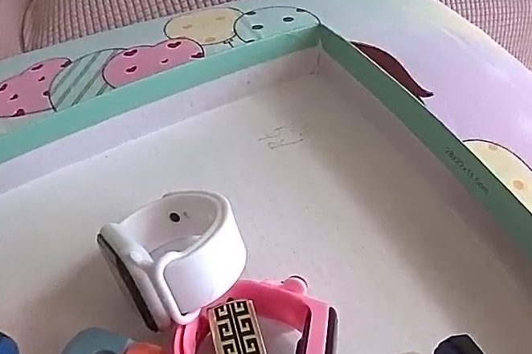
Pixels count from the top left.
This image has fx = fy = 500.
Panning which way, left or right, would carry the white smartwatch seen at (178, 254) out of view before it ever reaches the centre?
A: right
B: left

A

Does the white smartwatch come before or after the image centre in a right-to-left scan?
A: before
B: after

B

